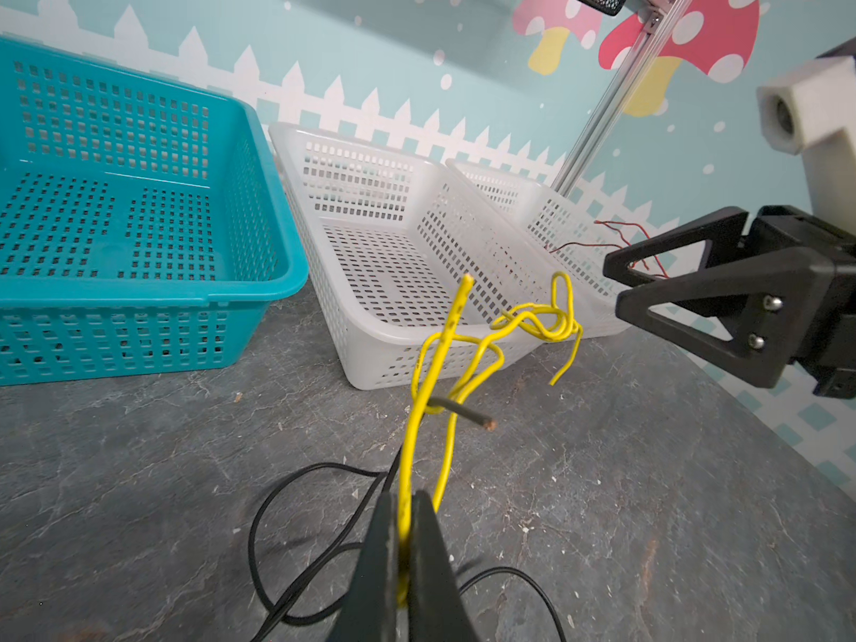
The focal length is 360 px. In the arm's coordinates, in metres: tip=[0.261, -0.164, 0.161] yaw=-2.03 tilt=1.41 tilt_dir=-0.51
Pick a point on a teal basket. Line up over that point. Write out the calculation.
Teal basket: at (90, 246)
Spot straight below the gripper: (396, 516)
Gap right in the picture: about -0.244 m
Gap up in the picture: about 0.252 m
Picture right, in the arm's axes = (cos(yaw), sin(yaw)) = (cos(-2.03), sin(-2.03)) = (-0.443, -0.896)
Picture up, in the arm's axes = (-sin(yaw), cos(yaw)) = (0.896, -0.443)
Move = gap right * picture right + gap up * picture up = -0.244 * (-0.443, -0.896) + 0.252 * (0.896, -0.443) = (0.334, 0.107) m
Target = tip + move = (0.261, -0.164) + (0.334, 0.107) = (0.595, -0.057) m
Length of the move = sqrt(0.334^2 + 0.107^2) = 0.351 m
Lined up already (within 0.02 m)? 0.351 >= 0.02, so no
